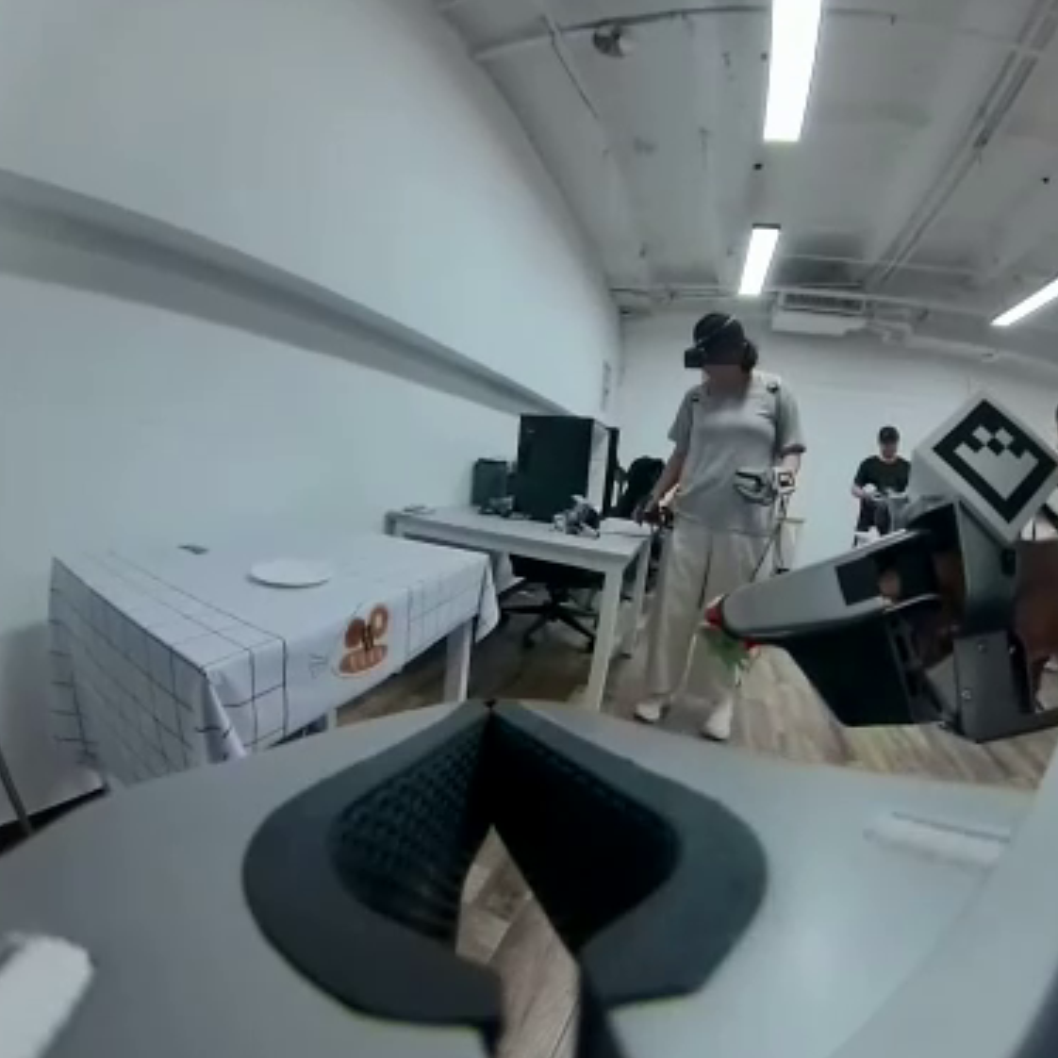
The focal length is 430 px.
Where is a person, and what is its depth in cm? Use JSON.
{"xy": [728, 487], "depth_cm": 142.3}
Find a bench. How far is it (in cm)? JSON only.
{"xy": [207, 646], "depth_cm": 44.8}
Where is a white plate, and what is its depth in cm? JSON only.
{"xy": [287, 575], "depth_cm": 73.5}
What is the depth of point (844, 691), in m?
0.18
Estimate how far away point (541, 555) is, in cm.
144.0
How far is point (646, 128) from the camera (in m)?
2.17
